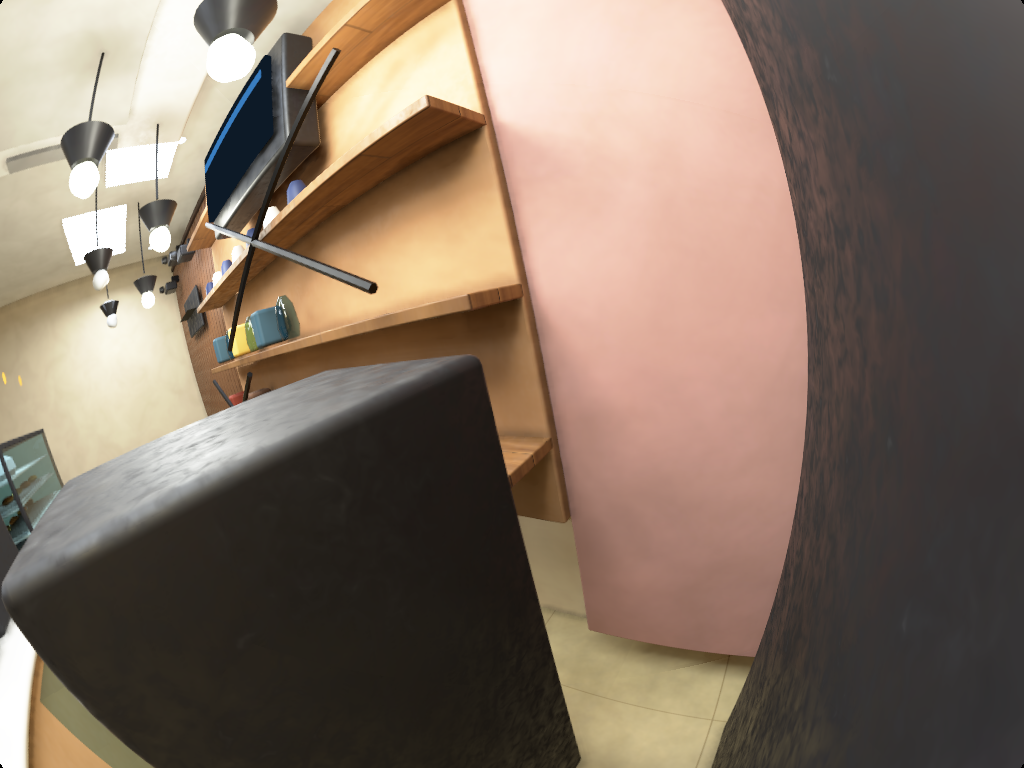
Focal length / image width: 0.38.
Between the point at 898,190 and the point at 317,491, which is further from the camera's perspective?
the point at 317,491

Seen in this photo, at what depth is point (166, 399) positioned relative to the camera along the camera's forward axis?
3480mm

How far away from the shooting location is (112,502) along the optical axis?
19.9 centimetres

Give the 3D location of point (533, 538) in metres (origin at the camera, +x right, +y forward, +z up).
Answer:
(0.094, 1.587, -0.675)

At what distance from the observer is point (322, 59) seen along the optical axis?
79.4 cm

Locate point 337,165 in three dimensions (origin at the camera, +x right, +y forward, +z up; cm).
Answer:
(-46.0, 82.7, 57.6)

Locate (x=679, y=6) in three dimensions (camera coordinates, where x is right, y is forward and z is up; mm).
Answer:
(357, 477, 805)

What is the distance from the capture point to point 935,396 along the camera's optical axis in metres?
0.110

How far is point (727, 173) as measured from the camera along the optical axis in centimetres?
59.1

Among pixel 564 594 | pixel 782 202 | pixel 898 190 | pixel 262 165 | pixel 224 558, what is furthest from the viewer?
pixel 564 594

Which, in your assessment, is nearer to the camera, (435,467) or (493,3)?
(435,467)

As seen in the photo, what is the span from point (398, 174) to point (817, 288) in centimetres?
106.6

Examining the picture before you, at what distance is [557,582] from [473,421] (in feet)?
4.654

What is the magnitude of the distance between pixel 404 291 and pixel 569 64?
0.783 m

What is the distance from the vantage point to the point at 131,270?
2.977 metres

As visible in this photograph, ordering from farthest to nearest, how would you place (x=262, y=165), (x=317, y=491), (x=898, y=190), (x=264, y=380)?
(x=264, y=380) → (x=262, y=165) → (x=317, y=491) → (x=898, y=190)

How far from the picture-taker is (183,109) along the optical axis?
1.155 metres

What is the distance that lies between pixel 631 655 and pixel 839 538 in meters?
1.466

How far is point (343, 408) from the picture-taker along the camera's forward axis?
0.367m

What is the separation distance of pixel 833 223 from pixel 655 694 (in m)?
1.618

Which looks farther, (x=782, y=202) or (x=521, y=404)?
(x=521, y=404)

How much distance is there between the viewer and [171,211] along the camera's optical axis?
4.269 ft

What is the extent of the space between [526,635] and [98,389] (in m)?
5.397
